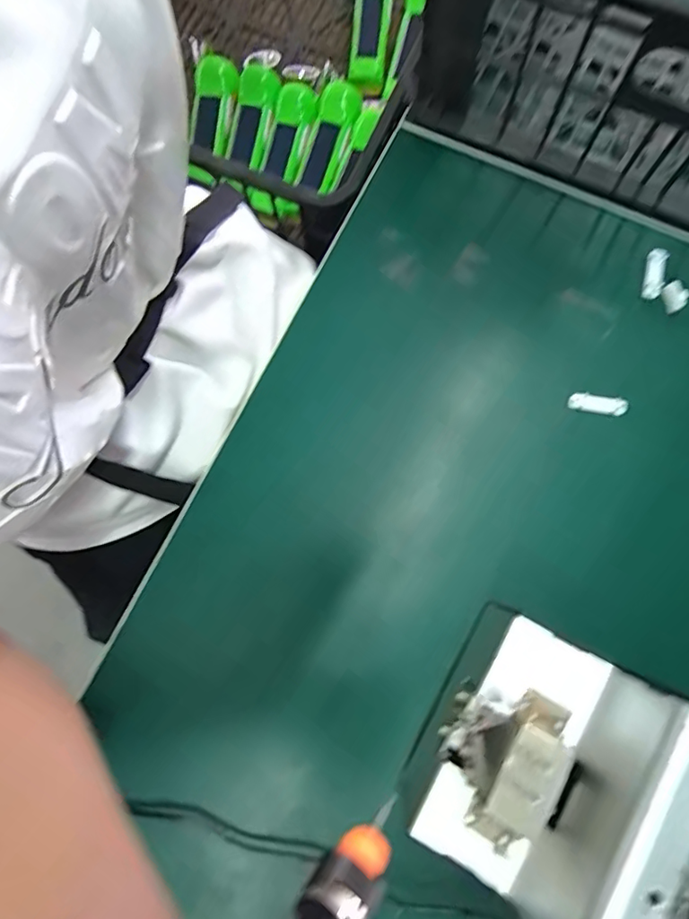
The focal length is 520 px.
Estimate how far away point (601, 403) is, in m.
0.366
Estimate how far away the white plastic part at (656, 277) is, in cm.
38.5
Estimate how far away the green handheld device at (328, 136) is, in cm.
62.5
